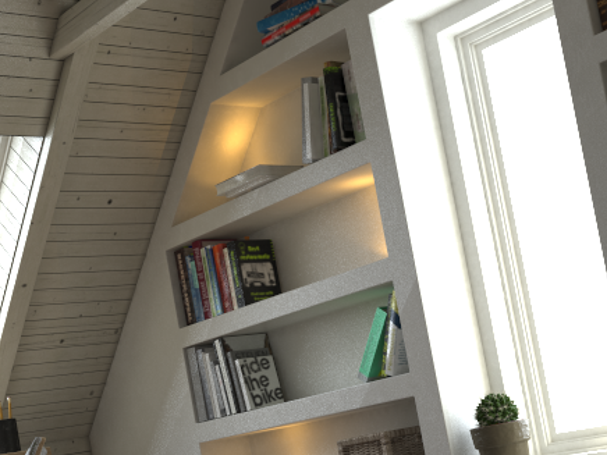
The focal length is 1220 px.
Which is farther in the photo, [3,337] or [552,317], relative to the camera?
[3,337]

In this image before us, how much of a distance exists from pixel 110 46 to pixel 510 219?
1.28 m

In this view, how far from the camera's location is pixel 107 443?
4.48m

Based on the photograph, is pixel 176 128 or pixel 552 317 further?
pixel 176 128

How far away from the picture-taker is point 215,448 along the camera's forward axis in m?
4.08

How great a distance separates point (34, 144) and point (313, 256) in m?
0.91

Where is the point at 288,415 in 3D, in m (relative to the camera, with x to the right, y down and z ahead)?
(-0.04, 0.57, 3.69)

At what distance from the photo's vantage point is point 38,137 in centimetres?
376

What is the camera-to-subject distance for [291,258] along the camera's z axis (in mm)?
3978

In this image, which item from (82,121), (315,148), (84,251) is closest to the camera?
(315,148)

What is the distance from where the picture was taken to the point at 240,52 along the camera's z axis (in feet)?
12.8

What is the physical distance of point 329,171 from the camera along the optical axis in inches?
139

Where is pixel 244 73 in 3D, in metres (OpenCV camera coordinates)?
(-0.17, -0.46, 3.81)

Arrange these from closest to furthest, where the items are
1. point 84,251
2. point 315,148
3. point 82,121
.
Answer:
point 315,148 → point 82,121 → point 84,251

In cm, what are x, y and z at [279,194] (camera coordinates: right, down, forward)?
(-7, -10, 370)

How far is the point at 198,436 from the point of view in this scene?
405cm

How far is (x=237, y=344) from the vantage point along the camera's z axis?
3.98 meters

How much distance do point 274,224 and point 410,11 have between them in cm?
93

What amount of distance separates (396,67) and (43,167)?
3.67ft

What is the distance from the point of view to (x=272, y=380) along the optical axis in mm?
3960

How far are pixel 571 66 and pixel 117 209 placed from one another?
175 centimetres

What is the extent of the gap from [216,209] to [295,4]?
0.71 m

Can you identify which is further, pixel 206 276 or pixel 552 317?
pixel 206 276
